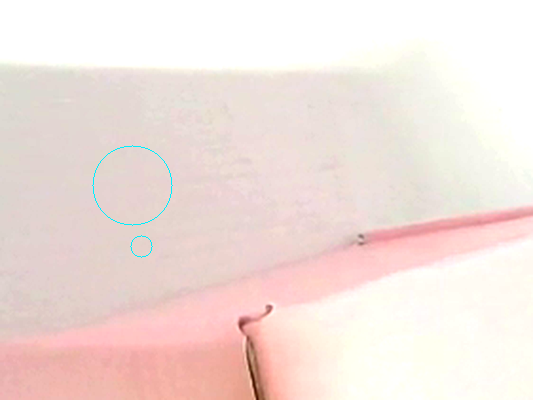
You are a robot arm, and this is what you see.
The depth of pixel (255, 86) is 0.235 m.
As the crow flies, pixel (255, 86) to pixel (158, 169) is 0.050 m.
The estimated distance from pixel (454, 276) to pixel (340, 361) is 0.032 m.
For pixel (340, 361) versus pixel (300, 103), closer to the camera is pixel (340, 361).
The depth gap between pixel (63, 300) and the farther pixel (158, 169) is 0.027 m.
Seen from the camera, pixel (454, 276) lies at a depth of 0.119 m.
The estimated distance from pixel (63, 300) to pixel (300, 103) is 0.110 m.
